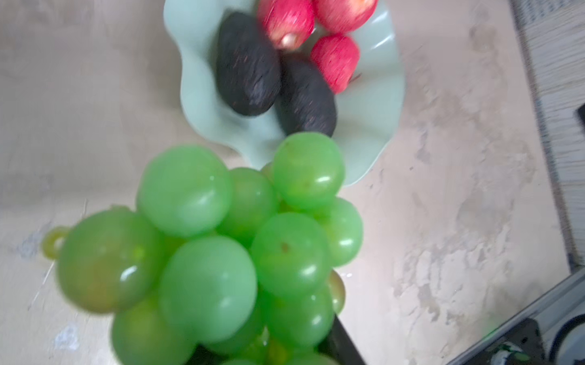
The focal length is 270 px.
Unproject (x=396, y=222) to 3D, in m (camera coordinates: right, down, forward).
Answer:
(0.127, 0.045, 0.351)

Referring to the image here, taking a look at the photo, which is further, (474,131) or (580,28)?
(580,28)

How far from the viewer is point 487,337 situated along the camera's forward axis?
408 millimetres

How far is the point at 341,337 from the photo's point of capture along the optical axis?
0.261 ft

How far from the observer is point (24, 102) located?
0.624 ft

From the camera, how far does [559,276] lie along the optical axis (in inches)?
20.01

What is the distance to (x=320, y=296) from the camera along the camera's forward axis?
0.077m

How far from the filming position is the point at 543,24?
1.793 feet

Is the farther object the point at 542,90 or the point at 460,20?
the point at 542,90

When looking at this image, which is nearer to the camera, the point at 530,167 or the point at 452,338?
the point at 452,338

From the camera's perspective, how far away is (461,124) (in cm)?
42.7

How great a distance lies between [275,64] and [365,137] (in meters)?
0.111

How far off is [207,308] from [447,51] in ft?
1.636

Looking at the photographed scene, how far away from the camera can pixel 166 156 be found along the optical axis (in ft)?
0.238

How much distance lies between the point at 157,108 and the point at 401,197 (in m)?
0.298

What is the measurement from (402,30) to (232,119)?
29.8cm

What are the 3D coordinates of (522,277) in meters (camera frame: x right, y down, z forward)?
(0.358, 0.138, 0.460)
